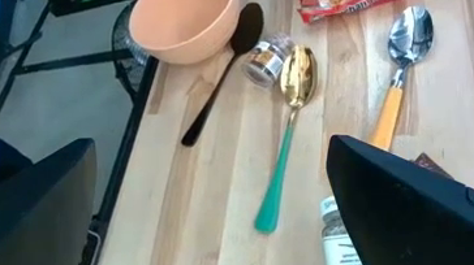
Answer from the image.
In reality, the spice jar near column 268, row 53 is 0.036 meters wide.
Between the black spoon and the spice jar near column 268, row 53, the object deeper in the scene is the black spoon.
End to end, the spice jar near column 268, row 53 spans about 0.065 meters.
The distance from the camera to the handle near column 266, row 222 is 0.396 meters.
